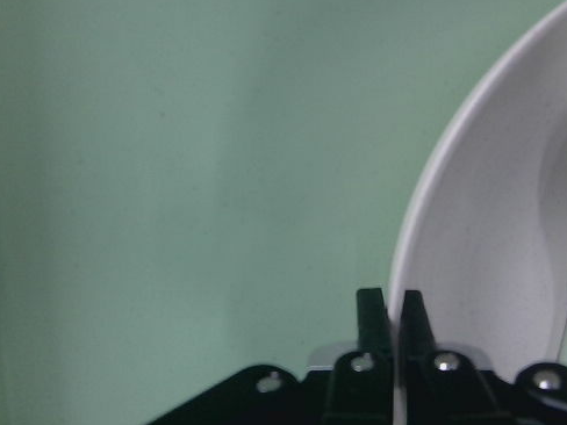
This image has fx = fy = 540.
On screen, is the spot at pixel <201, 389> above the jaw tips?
no
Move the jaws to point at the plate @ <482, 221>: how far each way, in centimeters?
2.7 right and 3.0 up
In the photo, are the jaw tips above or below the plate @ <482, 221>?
below
